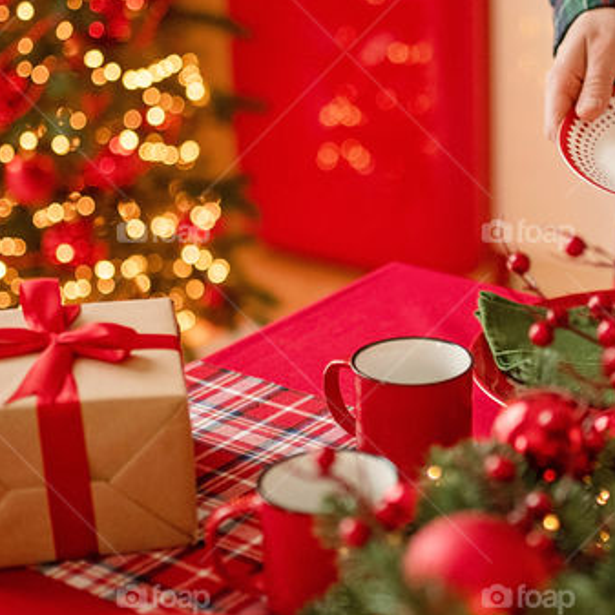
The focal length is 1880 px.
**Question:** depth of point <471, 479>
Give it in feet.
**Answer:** 3.5 feet

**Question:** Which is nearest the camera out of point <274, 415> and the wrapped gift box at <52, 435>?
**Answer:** The wrapped gift box at <52, 435>

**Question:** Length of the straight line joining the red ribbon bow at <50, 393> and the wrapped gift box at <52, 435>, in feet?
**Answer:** 0.1 feet

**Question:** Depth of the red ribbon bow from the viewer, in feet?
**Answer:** 4.2 feet

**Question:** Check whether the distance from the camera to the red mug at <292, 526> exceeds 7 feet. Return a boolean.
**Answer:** False

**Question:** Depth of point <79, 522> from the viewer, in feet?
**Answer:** 4.3 feet

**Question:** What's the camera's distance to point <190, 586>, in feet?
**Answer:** 4.2 feet

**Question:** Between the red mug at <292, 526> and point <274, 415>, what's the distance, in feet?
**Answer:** 1.1 feet

